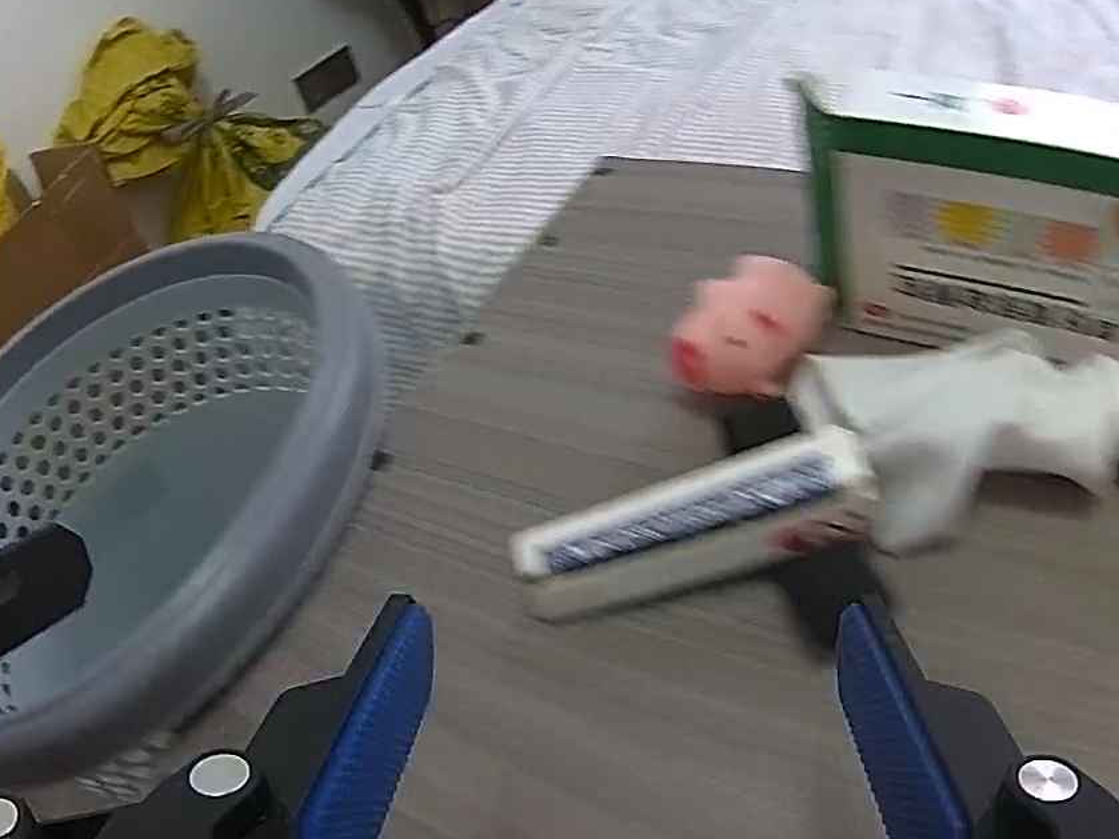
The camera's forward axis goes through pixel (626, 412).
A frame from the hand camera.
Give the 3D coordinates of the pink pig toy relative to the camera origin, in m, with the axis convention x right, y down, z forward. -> (0.030, -0.026, 0.221)
